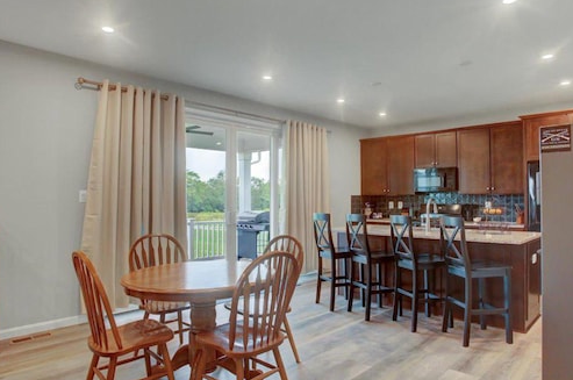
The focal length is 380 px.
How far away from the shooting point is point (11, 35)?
336cm

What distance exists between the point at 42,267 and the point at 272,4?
3.08 m

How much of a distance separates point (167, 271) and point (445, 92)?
4.03m

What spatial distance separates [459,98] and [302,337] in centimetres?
381

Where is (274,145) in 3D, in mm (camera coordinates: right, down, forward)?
(-165, -656, 5726)

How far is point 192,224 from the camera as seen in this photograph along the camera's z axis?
15.4ft

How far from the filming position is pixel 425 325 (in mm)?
3552

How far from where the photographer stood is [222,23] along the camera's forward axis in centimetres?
305

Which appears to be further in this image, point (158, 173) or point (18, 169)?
point (158, 173)

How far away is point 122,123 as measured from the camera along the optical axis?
3995 millimetres

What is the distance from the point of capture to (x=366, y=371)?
8.54ft

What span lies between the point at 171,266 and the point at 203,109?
98.9 inches

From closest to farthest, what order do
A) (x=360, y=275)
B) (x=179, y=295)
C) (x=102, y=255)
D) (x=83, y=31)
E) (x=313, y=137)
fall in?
(x=179, y=295) < (x=83, y=31) < (x=102, y=255) < (x=360, y=275) < (x=313, y=137)

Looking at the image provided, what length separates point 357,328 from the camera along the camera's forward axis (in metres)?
3.53

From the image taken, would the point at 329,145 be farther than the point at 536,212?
Yes

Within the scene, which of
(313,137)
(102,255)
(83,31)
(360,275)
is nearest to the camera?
(83,31)

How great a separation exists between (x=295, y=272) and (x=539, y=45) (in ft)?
10.0

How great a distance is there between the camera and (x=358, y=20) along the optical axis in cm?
294

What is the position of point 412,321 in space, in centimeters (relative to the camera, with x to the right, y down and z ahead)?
(121, 127, 351)

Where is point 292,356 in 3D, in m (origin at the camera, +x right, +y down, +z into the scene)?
(0.05, 1.31, 2.91)

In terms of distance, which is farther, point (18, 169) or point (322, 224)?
point (322, 224)

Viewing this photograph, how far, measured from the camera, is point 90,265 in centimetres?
196

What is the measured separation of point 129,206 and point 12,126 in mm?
1184
